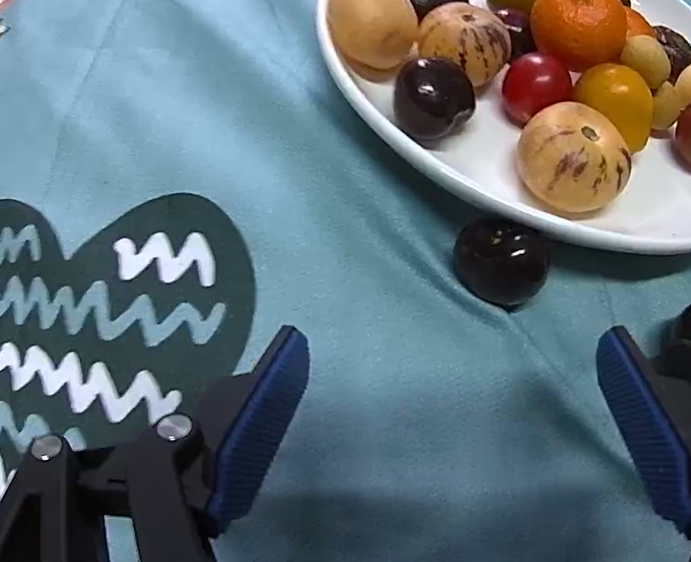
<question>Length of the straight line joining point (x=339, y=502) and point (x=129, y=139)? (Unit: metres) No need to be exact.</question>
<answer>Just about 0.17 m.</answer>
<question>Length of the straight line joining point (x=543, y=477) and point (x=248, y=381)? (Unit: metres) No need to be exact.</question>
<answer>Just about 0.10 m.</answer>
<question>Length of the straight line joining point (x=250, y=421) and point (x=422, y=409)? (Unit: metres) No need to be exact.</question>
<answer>Just about 0.07 m.</answer>
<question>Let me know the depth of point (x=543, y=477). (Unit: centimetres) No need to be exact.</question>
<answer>Roughly 14 cm.</answer>
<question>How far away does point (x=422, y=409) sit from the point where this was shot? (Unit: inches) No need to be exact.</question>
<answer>About 6 in.</answer>
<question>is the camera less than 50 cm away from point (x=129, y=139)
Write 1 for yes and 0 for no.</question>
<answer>1</answer>
